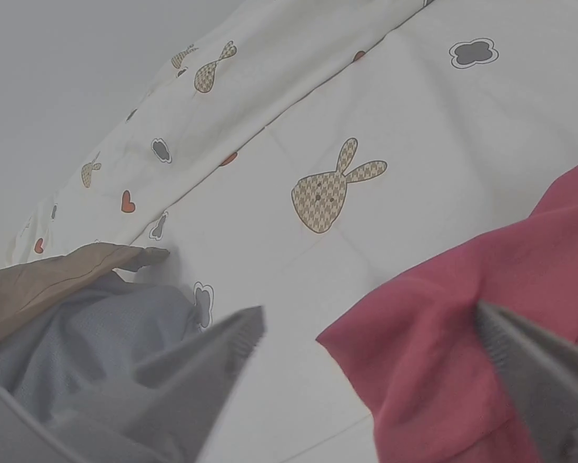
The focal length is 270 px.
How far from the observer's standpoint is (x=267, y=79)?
309 millimetres

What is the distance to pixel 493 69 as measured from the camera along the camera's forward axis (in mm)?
150

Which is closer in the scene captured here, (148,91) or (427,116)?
(427,116)

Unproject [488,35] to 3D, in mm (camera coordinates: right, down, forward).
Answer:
(177, -179, 163)

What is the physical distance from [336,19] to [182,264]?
33.8cm

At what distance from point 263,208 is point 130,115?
45.3 cm

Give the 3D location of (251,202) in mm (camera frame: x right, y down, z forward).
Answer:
(-37, -28, 276)

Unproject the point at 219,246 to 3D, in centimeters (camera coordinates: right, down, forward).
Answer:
(-6.9, 1.6, 28.1)

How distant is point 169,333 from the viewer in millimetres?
234

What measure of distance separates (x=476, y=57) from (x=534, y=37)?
6.0 cm

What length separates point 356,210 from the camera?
19.2 centimetres

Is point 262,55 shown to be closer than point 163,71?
Yes

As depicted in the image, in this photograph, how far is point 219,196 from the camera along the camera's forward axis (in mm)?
321

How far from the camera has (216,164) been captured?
363 millimetres

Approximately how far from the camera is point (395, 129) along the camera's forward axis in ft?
0.640

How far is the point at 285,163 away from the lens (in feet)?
0.880

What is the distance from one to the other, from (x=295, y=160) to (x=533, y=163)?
20.2 cm

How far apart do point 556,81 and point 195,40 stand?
2.628ft

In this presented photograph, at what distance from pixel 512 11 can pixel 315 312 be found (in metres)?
0.333

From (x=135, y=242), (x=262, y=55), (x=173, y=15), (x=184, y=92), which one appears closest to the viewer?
(x=262, y=55)

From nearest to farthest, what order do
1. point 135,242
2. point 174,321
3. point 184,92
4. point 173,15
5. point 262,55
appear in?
point 174,321, point 262,55, point 184,92, point 135,242, point 173,15

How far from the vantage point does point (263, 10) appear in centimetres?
29.7

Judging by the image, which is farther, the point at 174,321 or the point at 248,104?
the point at 248,104
